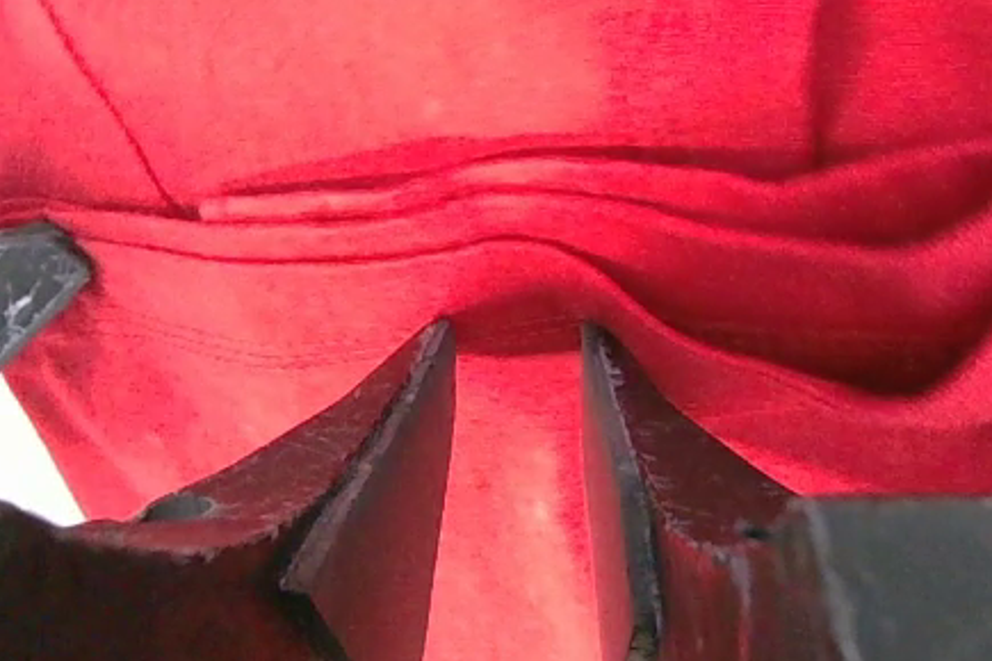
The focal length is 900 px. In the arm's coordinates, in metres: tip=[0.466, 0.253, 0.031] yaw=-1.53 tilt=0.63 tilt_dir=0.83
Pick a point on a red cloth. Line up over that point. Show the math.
Red cloth: pixel (794, 37)
Going straight down, the gripper lands at: (514, 343)
Error right in the picture ~ 0.040 m
Error up in the picture ~ 0.055 m
Picture right, in the arm's axes = (cos(yaw), sin(yaw)) = (cos(-1.53), sin(-1.53)) = (0.041, -0.999)
Picture up, in the arm's axes = (-sin(yaw), cos(yaw)) = (0.999, 0.041)
Move = error right * picture right + error up * picture up = 0.040 * (0.041, -0.999) + 0.055 * (0.999, 0.041) = (0.057, -0.038) m
New position = tip + move = (0.466, 0.253) + (0.057, -0.038) = (0.523, 0.215) m
Distance to move = sqrt(0.057**2 + (-0.038)**2) = 0.069 m
Already lined up (within 0.02 m)? 0.069 >= 0.02, so no
